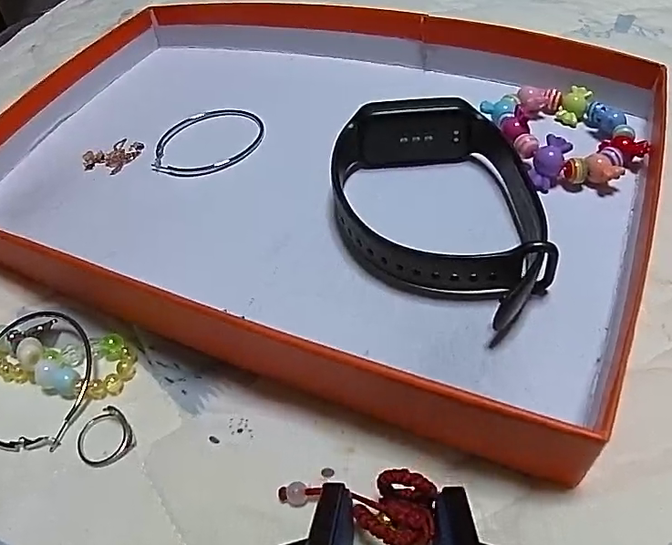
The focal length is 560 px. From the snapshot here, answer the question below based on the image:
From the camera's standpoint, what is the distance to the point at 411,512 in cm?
11.8

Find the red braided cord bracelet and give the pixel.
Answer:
(400, 515)

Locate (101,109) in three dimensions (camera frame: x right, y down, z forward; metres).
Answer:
(-0.133, -0.095, 0.290)

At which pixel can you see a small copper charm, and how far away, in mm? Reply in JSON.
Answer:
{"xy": [115, 155], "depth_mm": 252}

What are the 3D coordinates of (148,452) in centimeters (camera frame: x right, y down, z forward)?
(-5.3, 4.8, 14.4)

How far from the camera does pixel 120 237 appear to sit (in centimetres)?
20.9

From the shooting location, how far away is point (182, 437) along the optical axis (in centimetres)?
14.7

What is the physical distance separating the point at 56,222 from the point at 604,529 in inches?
9.18

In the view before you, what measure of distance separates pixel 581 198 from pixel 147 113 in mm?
213

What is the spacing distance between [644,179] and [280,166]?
14.0cm

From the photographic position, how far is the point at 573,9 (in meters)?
0.309

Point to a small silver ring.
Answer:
(104,439)

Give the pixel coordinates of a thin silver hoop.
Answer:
(209, 141)

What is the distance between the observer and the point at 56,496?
138 millimetres

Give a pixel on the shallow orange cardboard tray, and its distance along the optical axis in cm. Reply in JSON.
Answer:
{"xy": [350, 380], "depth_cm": 12.7}

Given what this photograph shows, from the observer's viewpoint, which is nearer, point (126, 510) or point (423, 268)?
point (126, 510)

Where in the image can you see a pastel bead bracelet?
[22, 351]

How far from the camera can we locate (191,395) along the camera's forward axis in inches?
6.16

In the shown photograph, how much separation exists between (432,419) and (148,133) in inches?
8.11

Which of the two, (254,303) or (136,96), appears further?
(136,96)

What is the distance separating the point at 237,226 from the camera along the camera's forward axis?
0.661 ft

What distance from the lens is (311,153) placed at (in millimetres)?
226

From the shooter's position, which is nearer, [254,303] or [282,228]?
[254,303]
